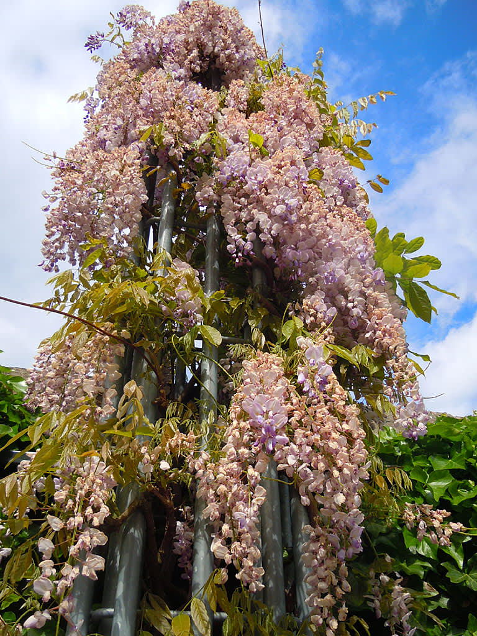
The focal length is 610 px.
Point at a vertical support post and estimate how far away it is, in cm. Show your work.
Position in the image: (135, 524)
Opposite edges: (116, 635), (170, 168)
Apparent size = √((170 - 116)² + (635 - 168)²) = 470 px
Real size ≈ 103.3 cm
Depth = focal length · real size / apparent size = 610 · 103.3 / 470 = 134.1 cm
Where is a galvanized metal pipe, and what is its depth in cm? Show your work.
Position in the image: (204, 415)
Opposite edges: (210, 618), (213, 215)
Apparent size = √((213 - 210)² + (618 - 215)²) = 403 px
Real size ≈ 99.3 cm
Depth = focal length · real size / apparent size = 610 · 99.3 / 403 = 150.3 cm
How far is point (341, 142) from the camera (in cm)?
198.7
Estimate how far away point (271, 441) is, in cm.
125.4
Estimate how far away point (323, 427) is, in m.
1.269
